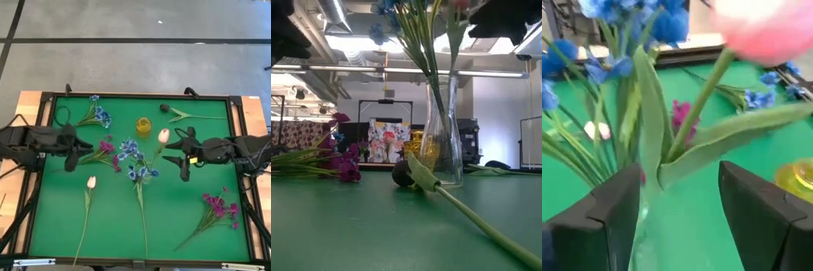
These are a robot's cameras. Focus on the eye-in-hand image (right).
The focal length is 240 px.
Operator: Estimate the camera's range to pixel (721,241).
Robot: ~32.4 cm
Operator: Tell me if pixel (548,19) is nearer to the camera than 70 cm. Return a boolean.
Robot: false
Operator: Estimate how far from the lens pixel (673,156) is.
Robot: ~15.1 cm
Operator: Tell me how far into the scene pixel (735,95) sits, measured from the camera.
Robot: ~51.2 cm
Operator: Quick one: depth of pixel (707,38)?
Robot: ~75.0 cm
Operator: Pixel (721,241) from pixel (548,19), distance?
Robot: ~182.5 cm
